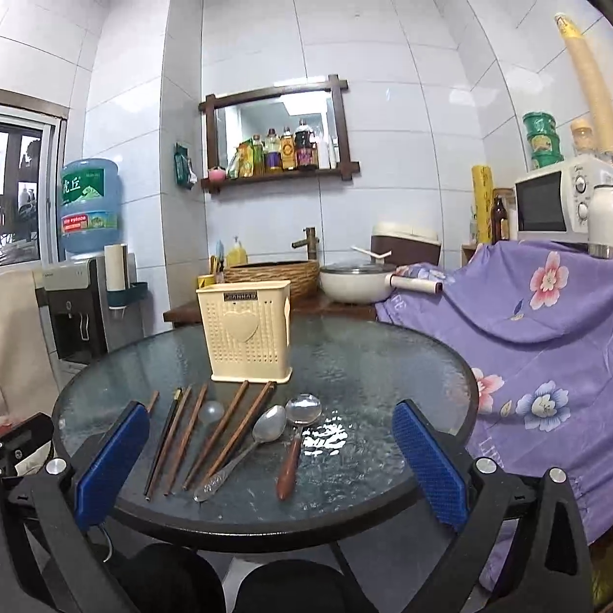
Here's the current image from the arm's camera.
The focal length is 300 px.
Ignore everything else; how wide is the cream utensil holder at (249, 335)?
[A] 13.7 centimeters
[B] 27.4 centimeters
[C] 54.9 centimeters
[A] 13.7 centimeters
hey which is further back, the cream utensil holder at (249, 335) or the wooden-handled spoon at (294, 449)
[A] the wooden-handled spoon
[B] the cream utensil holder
[B] the cream utensil holder
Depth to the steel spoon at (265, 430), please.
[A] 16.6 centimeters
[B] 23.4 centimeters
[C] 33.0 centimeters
[C] 33.0 centimeters
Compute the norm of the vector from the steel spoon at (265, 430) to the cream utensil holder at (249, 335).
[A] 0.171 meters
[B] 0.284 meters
[A] 0.171 meters
